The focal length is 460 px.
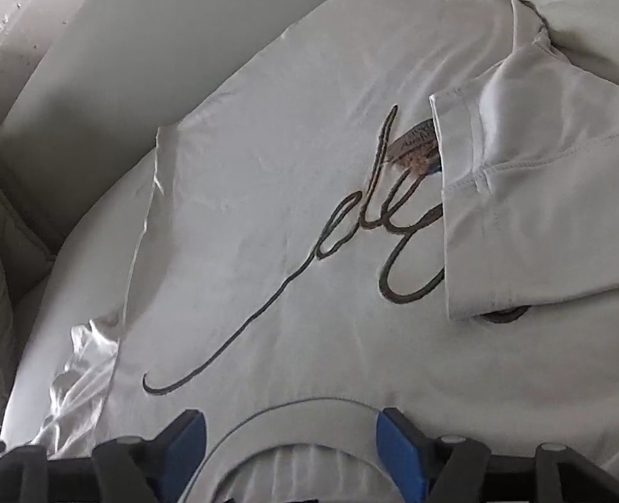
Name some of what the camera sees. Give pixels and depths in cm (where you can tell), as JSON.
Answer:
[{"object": "grey sofa seat", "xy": [80, 228]}, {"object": "ribbed collar", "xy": [303, 439], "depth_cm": 18.6}]

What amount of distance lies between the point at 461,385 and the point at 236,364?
134 millimetres

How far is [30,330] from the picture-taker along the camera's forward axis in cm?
67.4

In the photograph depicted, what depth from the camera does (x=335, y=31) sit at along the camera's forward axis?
438 millimetres

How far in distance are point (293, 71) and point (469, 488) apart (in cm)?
44.1

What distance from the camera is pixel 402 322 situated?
0.19m

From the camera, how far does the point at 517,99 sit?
0.725ft

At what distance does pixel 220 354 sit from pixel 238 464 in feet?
0.26

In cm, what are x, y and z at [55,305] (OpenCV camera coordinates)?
(-37.8, 7.1, 60.9)

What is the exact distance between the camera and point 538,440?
0.13 metres

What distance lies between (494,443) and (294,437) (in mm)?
90

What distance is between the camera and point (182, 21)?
22.12 inches

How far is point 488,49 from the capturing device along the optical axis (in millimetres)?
277

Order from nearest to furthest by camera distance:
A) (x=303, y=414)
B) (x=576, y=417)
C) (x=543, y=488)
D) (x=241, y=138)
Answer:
(x=543, y=488) → (x=576, y=417) → (x=303, y=414) → (x=241, y=138)

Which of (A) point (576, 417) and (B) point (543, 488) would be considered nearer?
(B) point (543, 488)

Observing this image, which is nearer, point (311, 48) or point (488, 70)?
point (488, 70)

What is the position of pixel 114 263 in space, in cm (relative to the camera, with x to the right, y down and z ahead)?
(-22.8, 1.0, 50.7)

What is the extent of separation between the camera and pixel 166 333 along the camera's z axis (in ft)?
1.06
